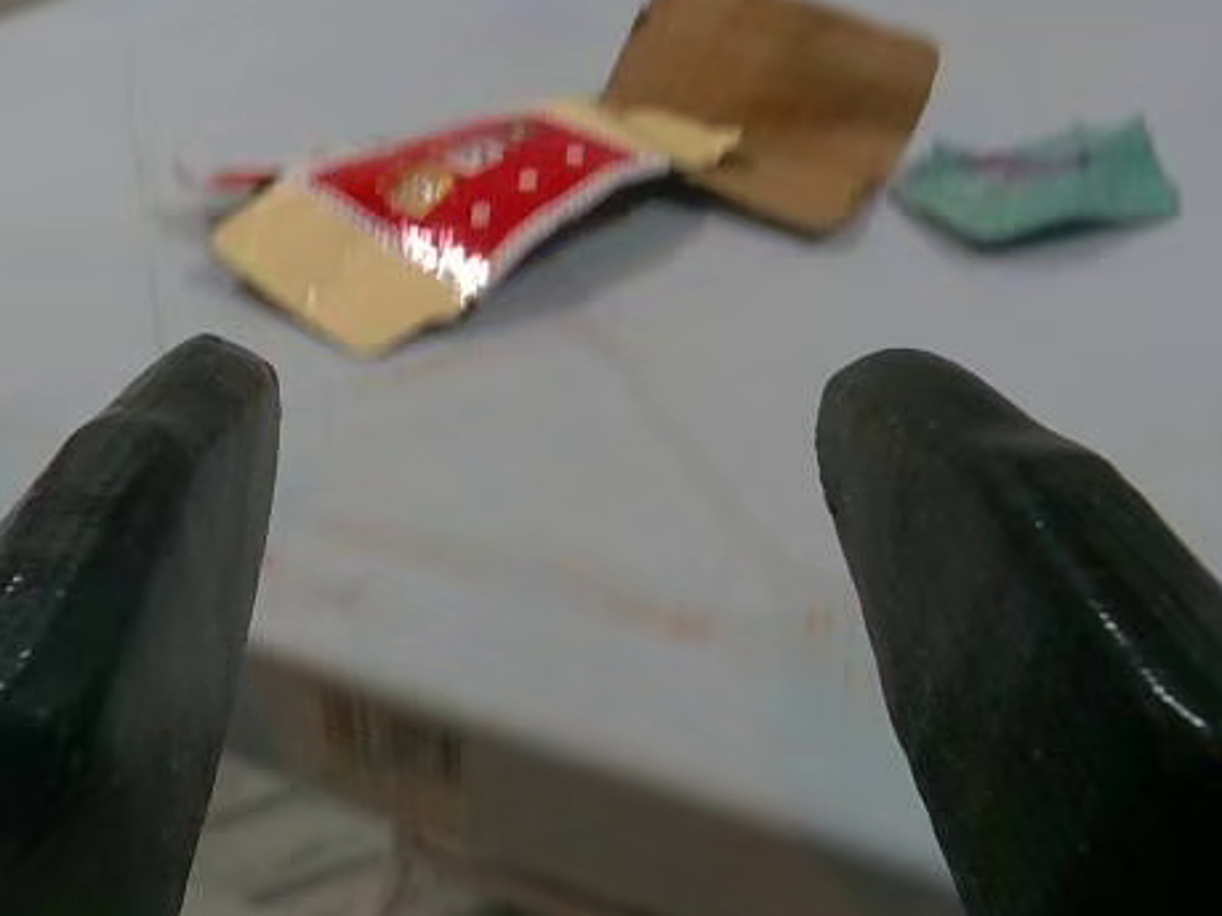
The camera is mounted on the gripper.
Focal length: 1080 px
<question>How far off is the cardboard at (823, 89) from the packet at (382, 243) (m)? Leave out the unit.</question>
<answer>0.169</answer>
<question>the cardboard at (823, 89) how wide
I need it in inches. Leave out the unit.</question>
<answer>4.3</answer>
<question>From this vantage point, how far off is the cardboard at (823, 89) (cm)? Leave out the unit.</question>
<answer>37.0</answer>
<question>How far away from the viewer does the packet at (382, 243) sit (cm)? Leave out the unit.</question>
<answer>31.2</answer>
